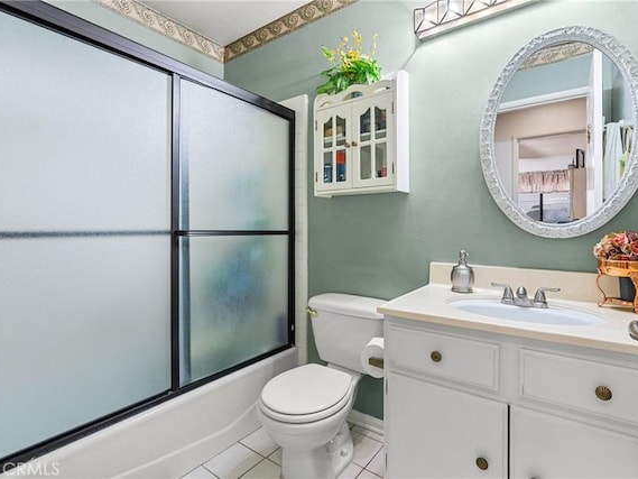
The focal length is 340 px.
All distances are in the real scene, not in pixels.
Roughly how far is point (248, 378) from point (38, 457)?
0.89m

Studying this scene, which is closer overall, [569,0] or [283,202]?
[569,0]

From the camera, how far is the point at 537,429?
963mm

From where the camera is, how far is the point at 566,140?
4.25ft

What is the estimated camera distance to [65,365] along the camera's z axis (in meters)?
1.23

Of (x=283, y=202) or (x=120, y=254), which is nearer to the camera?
(x=120, y=254)

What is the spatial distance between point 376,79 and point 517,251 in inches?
42.2

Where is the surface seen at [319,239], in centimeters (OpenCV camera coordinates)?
(0, 0, 209)

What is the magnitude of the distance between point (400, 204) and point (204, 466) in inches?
62.1

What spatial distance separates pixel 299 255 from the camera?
2181 millimetres

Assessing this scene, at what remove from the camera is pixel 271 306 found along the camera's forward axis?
2.07m

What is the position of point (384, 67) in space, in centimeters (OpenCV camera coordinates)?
(35, -91, 180)

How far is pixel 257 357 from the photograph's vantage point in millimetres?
1960

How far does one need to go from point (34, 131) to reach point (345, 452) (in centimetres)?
183

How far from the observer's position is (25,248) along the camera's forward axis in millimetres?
1143

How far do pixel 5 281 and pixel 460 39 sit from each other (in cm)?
200

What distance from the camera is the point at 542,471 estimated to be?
0.96 meters

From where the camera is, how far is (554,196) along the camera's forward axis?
4.32 ft

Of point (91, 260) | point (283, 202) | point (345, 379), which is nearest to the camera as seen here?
point (91, 260)

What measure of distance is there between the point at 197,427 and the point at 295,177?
4.82 feet

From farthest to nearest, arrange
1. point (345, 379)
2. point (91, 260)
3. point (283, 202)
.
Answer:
point (283, 202), point (345, 379), point (91, 260)

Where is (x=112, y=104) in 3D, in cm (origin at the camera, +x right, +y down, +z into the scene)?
(-80, -52, 134)
